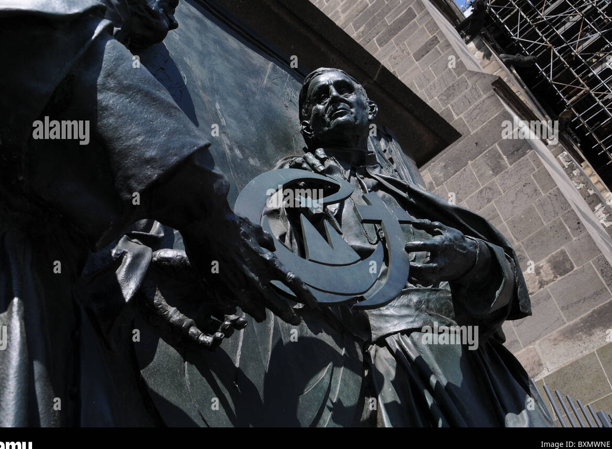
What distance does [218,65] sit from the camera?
3924 millimetres

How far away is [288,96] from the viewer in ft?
14.7

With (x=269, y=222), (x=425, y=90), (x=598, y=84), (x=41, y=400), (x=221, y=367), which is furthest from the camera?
(x=598, y=84)

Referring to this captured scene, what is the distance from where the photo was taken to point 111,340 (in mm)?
1920

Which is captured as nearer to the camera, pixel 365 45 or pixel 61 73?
pixel 61 73

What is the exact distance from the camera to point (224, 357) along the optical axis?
2351 millimetres

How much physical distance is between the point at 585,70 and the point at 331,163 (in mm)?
17207

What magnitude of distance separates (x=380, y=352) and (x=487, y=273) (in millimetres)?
641

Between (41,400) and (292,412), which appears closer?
(41,400)

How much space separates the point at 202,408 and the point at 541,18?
1918cm

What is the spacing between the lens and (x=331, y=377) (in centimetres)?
271

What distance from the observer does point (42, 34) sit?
1620 millimetres

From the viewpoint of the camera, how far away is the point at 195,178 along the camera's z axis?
5.69 feet

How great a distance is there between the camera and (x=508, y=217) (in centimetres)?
718

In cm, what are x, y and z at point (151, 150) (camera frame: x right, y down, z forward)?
(-39, -19, 165)

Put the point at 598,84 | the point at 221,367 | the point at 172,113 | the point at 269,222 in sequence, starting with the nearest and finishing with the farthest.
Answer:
the point at 172,113 < the point at 221,367 < the point at 269,222 < the point at 598,84

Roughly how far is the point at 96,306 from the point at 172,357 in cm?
36

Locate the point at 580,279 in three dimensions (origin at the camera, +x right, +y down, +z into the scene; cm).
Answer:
(260, 52, 628)

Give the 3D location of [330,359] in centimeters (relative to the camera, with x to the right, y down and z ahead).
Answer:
(10, 57, 280)

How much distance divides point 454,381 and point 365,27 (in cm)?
816

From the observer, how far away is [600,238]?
684 centimetres

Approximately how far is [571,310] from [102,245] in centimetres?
542

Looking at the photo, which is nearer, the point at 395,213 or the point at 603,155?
the point at 395,213
